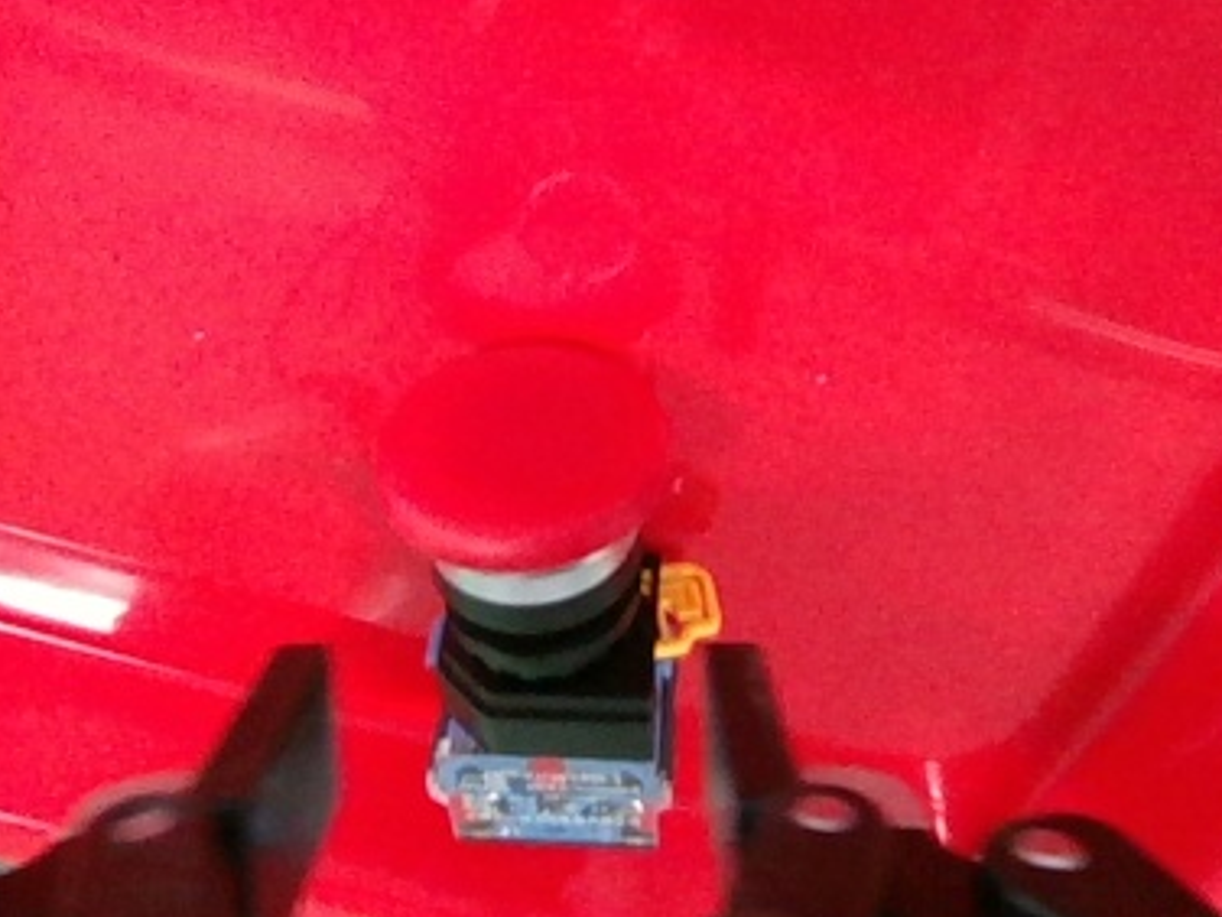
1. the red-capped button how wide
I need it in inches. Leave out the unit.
1.5
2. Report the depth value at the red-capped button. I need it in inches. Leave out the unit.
6.4
